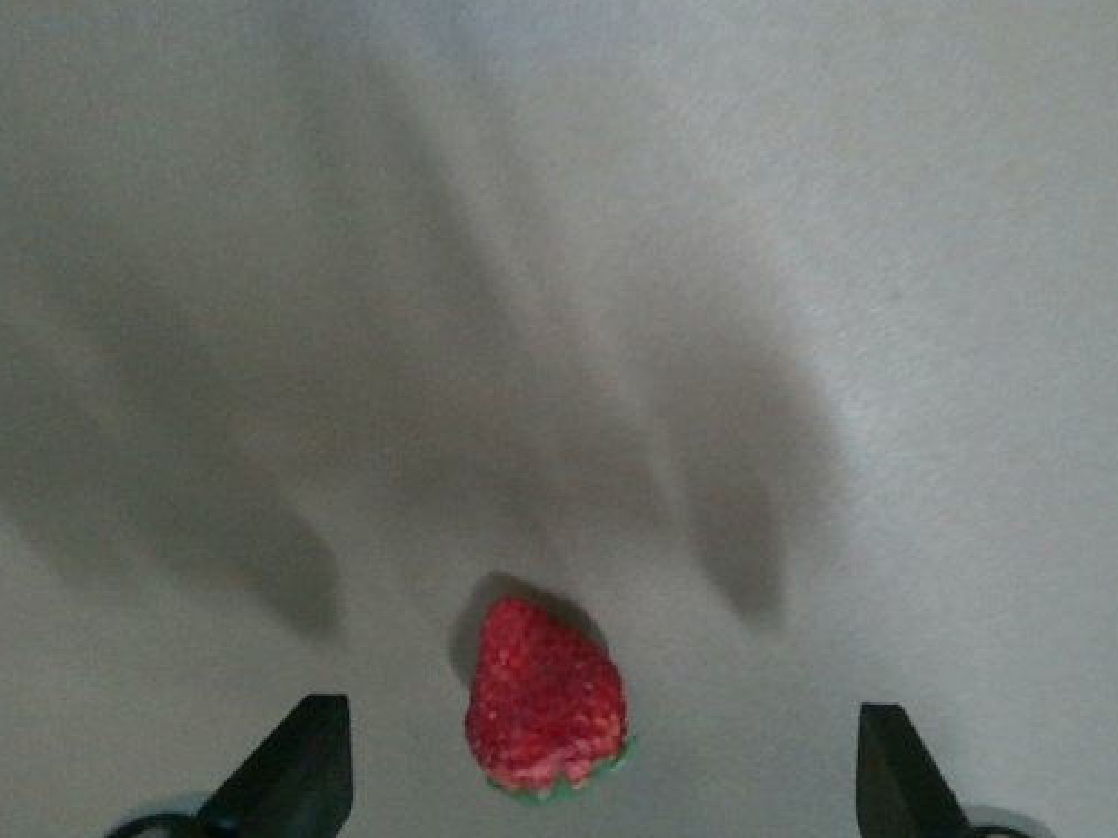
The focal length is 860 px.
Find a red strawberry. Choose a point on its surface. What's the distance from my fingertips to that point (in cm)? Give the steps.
Where the fingertips would meet: at (606, 750), depth ≈ 16.4 cm
Red strawberry: at (547, 721), depth ≈ 16.0 cm
Ahead = object depth − fingertip depth = 16.0 − 16.4 = -0.4 cm
Right of the fingertips ≈ -1.1 cm
Down from the fingertips ≈ -0.7 cm
Total distance = √(ahead² + right² + down²) = √((-0.4)² + (-1.1)² + (-0.7)²) = 1.4 cm
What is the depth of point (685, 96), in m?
0.146
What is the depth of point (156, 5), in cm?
13.6
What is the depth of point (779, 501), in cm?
17.0
